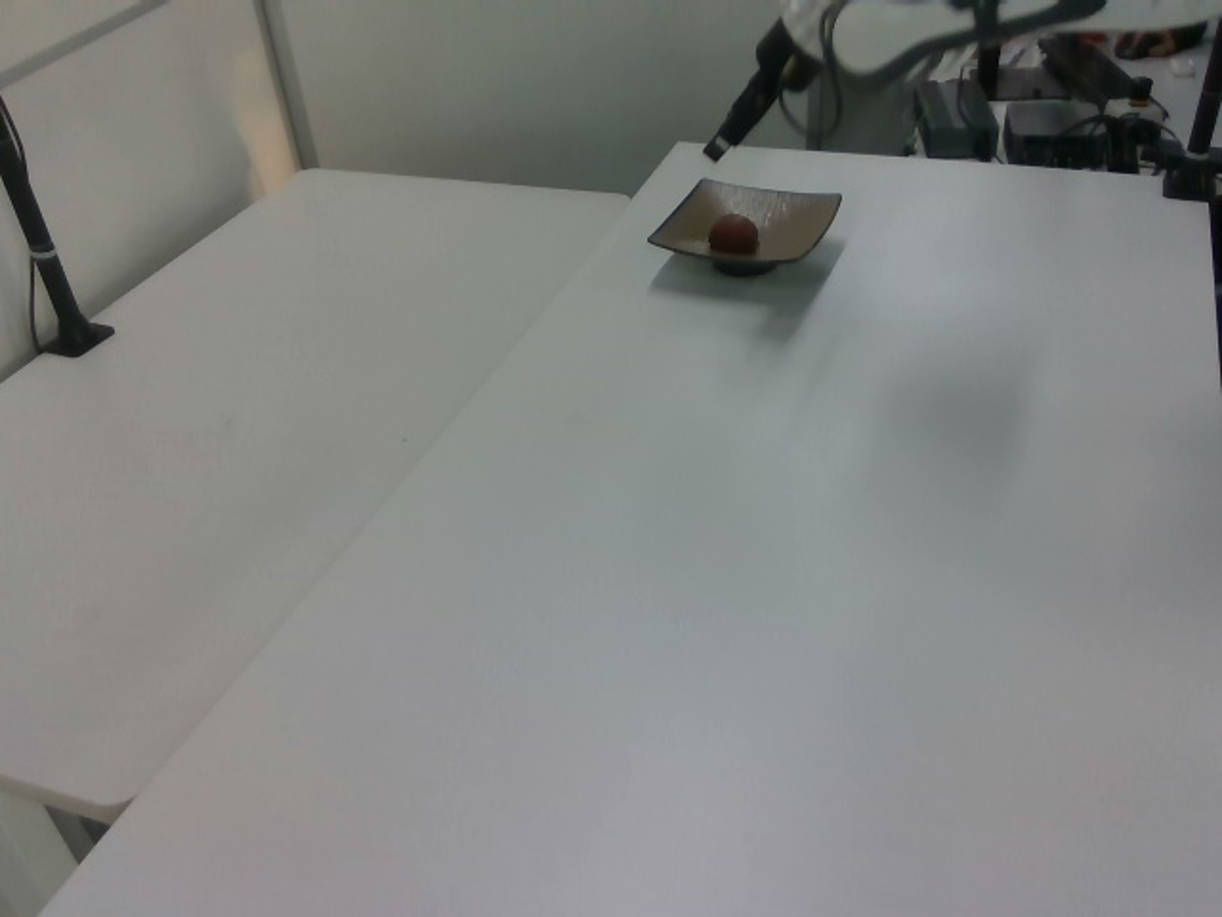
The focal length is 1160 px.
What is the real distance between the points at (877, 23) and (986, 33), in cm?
9.9
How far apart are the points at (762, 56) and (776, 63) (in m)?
0.020
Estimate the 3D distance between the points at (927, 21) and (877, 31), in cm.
4.5
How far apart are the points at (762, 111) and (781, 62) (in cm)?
5.5
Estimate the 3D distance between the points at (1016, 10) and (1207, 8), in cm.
15.1
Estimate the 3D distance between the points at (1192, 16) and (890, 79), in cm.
25.5
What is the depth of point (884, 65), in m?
1.087
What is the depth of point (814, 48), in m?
1.225
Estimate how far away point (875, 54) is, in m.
1.084
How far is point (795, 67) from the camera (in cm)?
125.4
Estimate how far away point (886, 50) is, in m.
1.078
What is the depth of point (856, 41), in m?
1.088
